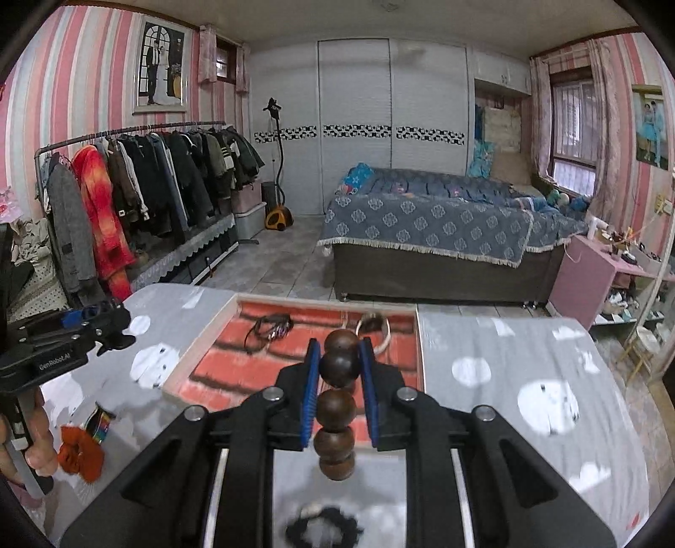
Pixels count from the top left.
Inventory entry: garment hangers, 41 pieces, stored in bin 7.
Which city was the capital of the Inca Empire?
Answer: Cusco
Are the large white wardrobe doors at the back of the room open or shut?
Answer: Shut
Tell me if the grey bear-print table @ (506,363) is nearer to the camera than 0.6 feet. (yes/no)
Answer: no
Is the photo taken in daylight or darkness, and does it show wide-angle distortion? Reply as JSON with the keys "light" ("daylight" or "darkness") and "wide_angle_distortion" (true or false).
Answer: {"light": "daylight", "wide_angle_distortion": true}
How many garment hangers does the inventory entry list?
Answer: 41 pieces
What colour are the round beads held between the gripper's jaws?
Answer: The beads are dark brown.
